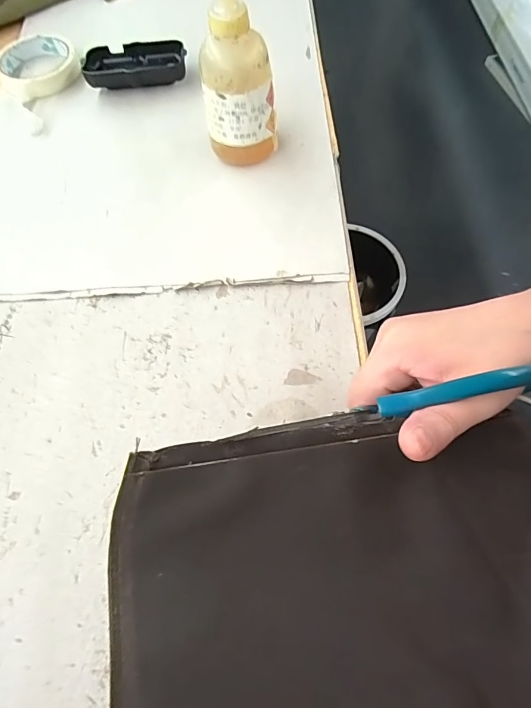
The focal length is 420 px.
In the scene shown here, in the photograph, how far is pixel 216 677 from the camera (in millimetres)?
140

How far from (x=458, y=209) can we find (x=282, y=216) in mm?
1428

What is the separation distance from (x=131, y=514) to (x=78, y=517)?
137 millimetres

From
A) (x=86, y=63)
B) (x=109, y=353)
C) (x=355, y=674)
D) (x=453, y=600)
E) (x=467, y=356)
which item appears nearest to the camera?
(x=355, y=674)

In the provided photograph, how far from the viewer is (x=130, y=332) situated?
1.116 feet

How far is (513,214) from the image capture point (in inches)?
56.94

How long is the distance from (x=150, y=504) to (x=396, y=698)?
109mm

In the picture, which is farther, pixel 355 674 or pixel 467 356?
pixel 467 356

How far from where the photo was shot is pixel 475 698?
0.141 meters

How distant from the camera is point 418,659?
5.87 inches

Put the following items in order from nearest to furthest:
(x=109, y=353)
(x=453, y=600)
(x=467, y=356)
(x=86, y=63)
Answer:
(x=453, y=600), (x=467, y=356), (x=109, y=353), (x=86, y=63)

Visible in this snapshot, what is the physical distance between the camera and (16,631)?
9.97 inches

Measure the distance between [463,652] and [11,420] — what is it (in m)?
0.309

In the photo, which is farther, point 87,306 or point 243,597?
point 87,306

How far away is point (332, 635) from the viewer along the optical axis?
15.4 centimetres

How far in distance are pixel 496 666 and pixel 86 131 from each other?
52.5 cm

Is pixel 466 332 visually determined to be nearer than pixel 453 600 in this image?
No

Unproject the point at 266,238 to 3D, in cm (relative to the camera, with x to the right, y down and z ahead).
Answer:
(0.1, -10.0, 37.0)

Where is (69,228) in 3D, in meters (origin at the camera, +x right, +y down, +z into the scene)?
(-0.177, -0.114, 0.384)

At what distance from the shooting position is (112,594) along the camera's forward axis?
157mm

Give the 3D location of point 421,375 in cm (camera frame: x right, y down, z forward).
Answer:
(8.3, 1.1, 22.4)

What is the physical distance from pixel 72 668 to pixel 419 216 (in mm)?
1693

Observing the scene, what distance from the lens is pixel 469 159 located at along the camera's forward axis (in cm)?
157.3
